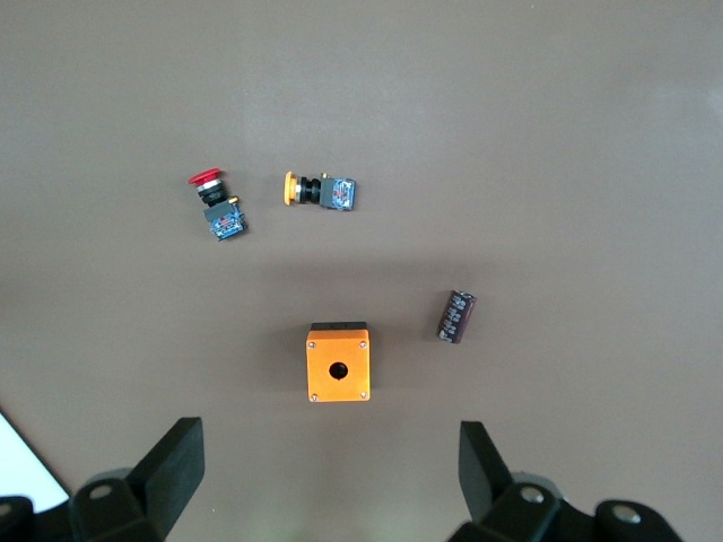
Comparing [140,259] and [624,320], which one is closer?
[140,259]

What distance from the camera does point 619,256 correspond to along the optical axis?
1.812 ft

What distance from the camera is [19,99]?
0.491m

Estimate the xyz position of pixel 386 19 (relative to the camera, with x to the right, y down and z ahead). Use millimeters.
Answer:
(25, -283, 484)

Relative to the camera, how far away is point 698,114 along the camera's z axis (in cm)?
51.8

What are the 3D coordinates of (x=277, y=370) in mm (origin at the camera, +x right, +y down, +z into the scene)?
(-114, 128, 571)

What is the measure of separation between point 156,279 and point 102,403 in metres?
0.190

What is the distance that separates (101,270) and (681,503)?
86.6cm

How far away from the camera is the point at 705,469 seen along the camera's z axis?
624mm

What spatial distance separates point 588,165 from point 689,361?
1.015 ft

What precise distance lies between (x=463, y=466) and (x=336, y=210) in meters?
0.415

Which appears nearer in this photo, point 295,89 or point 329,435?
point 295,89

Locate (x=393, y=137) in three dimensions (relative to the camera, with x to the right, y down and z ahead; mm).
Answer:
(34, -159, 512)

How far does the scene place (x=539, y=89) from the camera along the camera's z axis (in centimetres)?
50.6

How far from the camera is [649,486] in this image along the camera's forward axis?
2.059 feet

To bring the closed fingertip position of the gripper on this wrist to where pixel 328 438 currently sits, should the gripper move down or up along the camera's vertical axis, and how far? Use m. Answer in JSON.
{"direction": "down", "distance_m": 0.167}

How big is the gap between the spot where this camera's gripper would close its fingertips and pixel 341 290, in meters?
0.389

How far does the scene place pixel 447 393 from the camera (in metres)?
0.587

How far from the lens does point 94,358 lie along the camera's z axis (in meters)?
0.560

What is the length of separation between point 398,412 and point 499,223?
28.3 centimetres

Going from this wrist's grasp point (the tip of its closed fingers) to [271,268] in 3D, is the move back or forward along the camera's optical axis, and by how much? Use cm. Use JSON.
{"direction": "forward", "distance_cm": 37.8}

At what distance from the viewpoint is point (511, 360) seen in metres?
0.579

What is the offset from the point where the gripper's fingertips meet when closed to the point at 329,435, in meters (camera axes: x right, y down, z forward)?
(-0.037, 0.162, 0.431)

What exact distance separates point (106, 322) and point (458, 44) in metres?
0.542

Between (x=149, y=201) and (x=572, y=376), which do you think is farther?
(x=572, y=376)
